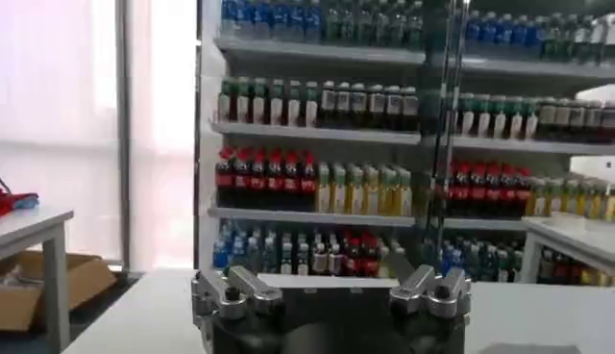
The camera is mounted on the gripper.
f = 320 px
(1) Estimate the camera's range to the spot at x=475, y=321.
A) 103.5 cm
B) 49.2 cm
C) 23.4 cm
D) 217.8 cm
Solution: B) 49.2 cm
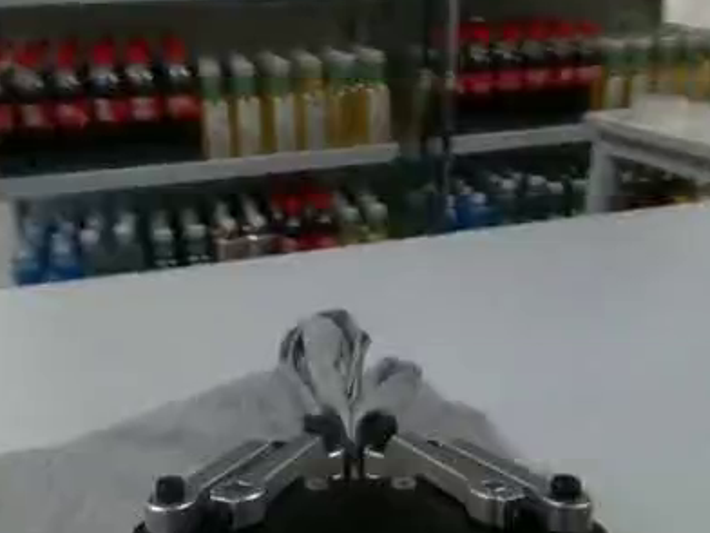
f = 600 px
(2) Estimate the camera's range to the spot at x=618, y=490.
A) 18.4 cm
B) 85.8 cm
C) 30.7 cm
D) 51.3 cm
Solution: C) 30.7 cm
